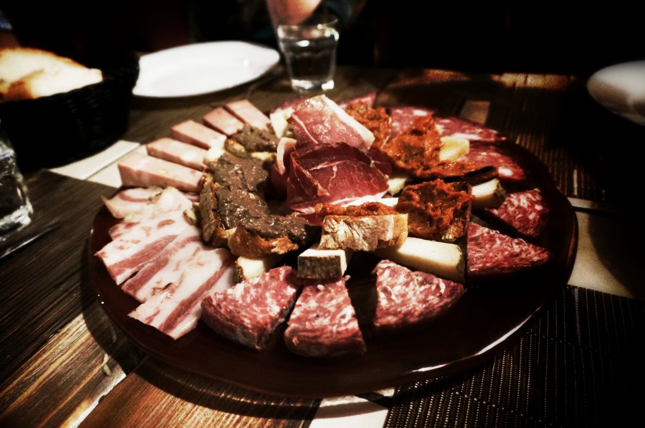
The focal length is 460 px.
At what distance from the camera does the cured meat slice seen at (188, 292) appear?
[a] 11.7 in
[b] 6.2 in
a
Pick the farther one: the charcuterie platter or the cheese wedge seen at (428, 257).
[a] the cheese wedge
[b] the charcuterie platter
a
